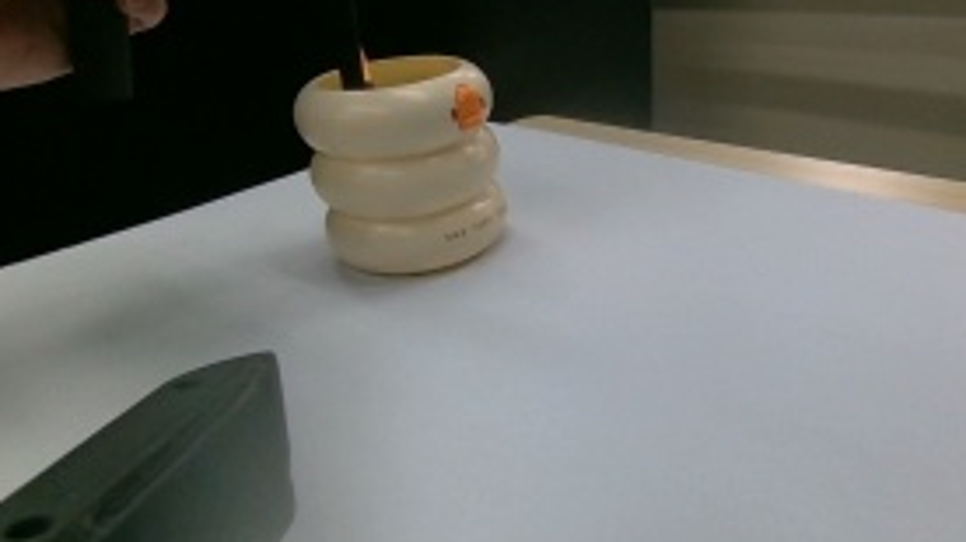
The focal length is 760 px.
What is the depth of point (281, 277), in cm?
42.4
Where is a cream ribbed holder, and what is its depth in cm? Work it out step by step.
Pixel: (400, 138)
Opposite edges: (312, 176), (500, 153)
Apparent span = √((500 - 312)² + (176 - 153)²) = 189 px
Real span ≈ 9.8 cm
Distance = focal length × real span / apparent span = 760 × 9.8 / 189 = 39.4 cm
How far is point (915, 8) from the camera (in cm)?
137.3
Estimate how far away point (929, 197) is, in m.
0.489
